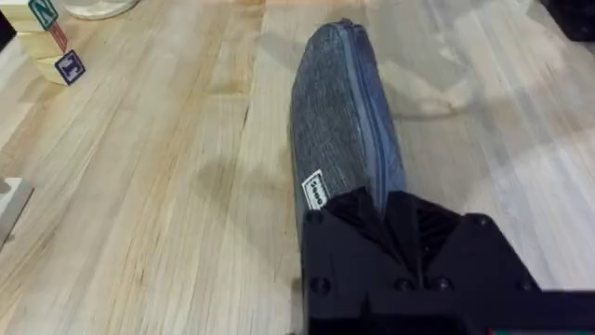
From this vantage point, how far off is the bag located at x=339, y=122 (cm)? Use a full sentence.
Answer: The image puts the bag located at x=339, y=122 at a depth of 20.0 cm.
From this vantage point, how far off is the spot at x=578, y=72 (cm)? Use a full sentence.
Answer: The image puts the spot at x=578, y=72 at a depth of 38.0 cm.
From this vantage point, how far off is the spot at x=541, y=280 (cm)? Use a full sentence.
Answer: The image puts the spot at x=541, y=280 at a depth of 24.5 cm.
